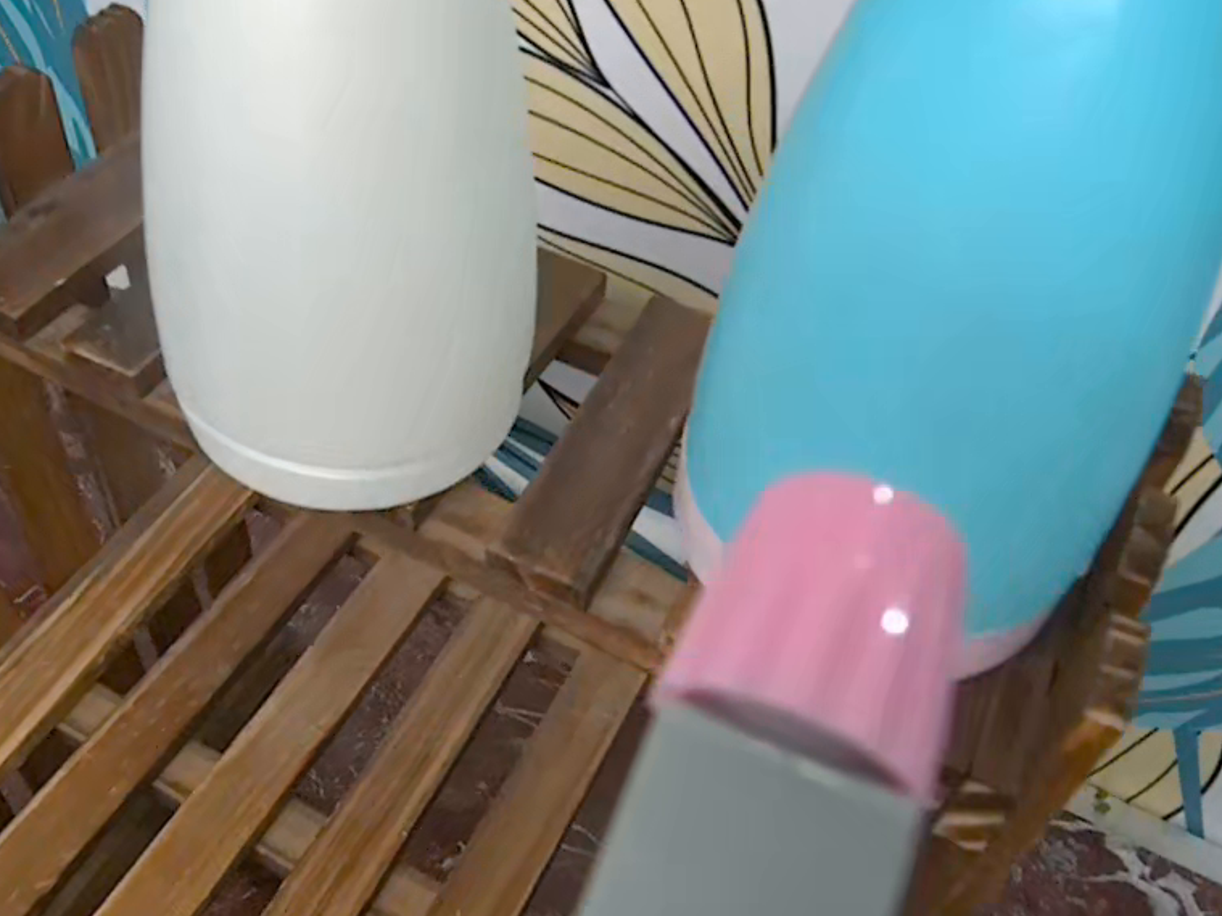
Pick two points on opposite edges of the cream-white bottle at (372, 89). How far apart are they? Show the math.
Real span ≈ 6.9 cm
Edges: (142, 89), (525, 89)
Apparent span = 525 - 142 = 383 px
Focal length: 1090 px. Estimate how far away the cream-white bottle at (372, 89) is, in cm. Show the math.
Depth = focal length × real span / apparent span = 1090 × 6.9 / 383 = 19.6 cm
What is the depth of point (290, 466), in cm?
23.1
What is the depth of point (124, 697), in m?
0.366
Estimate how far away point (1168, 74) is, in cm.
14.3
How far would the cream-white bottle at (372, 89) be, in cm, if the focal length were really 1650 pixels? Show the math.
Depth = focal length × real span / apparent span = 1650 × 6.9 / 383 = 29.7 cm
